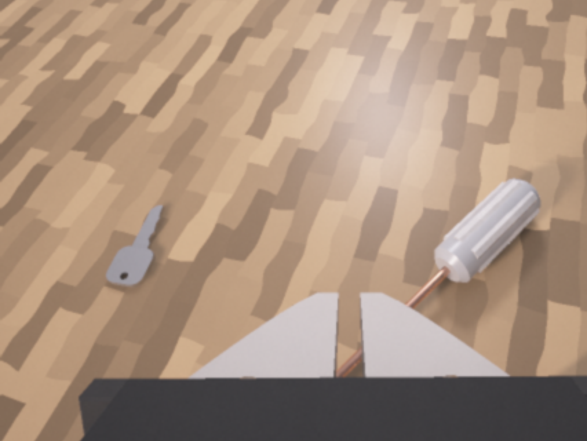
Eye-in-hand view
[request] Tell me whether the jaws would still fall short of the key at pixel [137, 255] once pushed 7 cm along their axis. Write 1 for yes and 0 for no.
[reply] 1
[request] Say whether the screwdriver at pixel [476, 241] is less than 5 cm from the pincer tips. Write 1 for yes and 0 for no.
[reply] 0
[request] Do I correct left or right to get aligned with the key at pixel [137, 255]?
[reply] Left
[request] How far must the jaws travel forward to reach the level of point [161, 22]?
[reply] ~24.8 cm
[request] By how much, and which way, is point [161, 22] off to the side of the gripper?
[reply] Left by 14.0 cm
